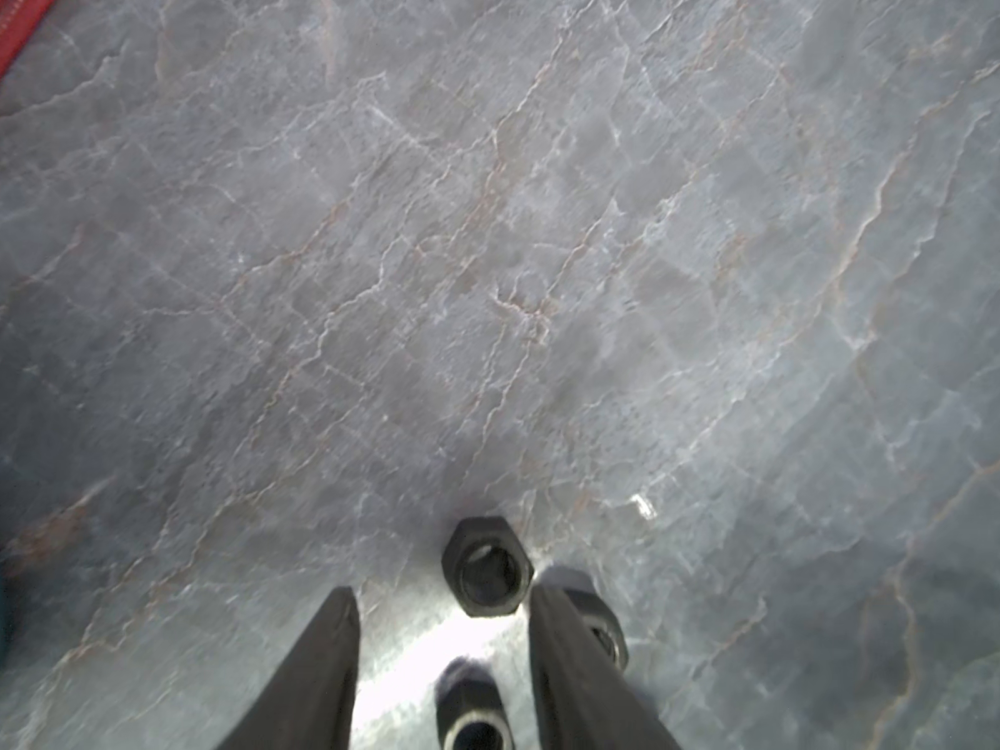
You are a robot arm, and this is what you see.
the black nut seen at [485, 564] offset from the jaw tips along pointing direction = 3 centimeters
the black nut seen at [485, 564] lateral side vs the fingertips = right
